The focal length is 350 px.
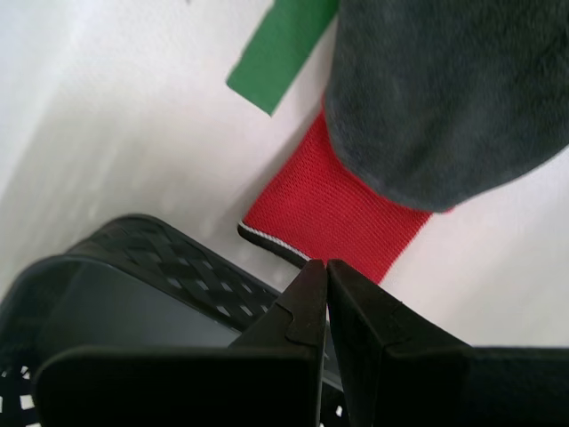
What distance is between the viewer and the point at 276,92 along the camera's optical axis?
0.160 meters

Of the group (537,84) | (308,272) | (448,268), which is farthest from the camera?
(448,268)

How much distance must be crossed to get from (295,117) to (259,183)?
0.037 meters

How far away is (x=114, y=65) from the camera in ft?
0.494

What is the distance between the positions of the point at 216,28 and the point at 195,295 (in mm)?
115

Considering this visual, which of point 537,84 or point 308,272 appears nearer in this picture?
point 308,272

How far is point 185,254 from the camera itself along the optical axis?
171 mm

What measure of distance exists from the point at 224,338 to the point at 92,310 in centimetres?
7.7

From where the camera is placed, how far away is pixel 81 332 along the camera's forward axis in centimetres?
20.3

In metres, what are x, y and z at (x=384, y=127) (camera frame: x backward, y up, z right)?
(-0.153, 0.039, 0.043)

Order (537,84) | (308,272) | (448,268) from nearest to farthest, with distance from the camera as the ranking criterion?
(308,272) < (537,84) < (448,268)

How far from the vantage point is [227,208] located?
0.181m

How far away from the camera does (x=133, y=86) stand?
15.4 centimetres

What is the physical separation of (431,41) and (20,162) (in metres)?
0.192

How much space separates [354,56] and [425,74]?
0.104ft

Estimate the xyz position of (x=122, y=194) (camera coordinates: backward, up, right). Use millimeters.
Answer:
(-173, 10, -82)

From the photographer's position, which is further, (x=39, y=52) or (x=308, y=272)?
(x=39, y=52)

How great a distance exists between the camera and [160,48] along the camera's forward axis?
0.149m

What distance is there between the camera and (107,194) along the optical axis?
0.565ft

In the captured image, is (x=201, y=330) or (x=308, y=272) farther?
(x=201, y=330)

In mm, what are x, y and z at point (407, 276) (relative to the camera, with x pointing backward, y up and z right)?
(-206, -36, 72)

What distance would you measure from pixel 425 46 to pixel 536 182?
10.5 centimetres

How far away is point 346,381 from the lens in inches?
3.17
